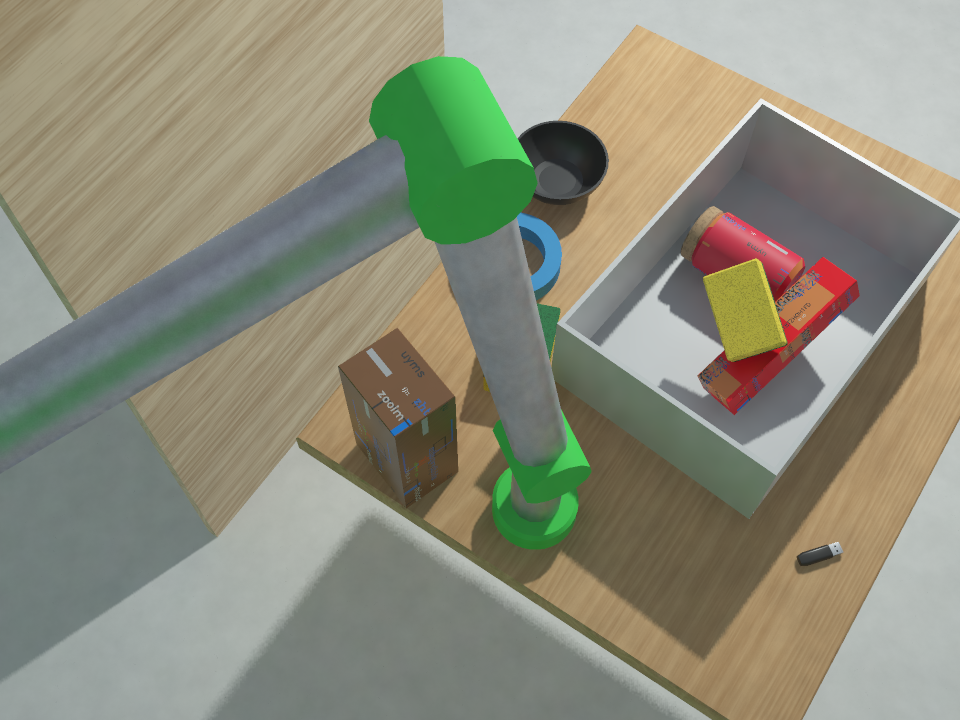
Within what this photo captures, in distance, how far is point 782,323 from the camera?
1.175m

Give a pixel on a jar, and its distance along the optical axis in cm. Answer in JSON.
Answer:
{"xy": [739, 245], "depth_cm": 122.6}

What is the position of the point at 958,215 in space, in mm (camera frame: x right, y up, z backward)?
(510, 154, -1189)

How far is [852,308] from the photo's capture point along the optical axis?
4.170 ft

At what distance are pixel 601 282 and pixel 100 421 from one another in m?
1.311

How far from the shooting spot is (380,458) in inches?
44.09

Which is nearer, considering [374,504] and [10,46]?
[10,46]

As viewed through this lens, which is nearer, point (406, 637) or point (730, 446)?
point (730, 446)

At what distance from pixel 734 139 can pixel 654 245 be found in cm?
15.2

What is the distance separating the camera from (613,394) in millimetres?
1157

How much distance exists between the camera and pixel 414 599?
196.9cm

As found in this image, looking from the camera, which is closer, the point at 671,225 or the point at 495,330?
the point at 495,330

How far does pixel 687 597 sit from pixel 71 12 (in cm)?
82.5

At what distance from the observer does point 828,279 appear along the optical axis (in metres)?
1.178

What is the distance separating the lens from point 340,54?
1.522 meters

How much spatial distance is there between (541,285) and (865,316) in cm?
37.0

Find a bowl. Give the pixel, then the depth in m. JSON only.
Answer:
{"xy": [564, 161], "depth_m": 1.366}

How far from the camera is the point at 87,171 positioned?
1.198 m

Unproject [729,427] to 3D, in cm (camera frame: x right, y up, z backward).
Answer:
(26.9, -7.3, -120.1)
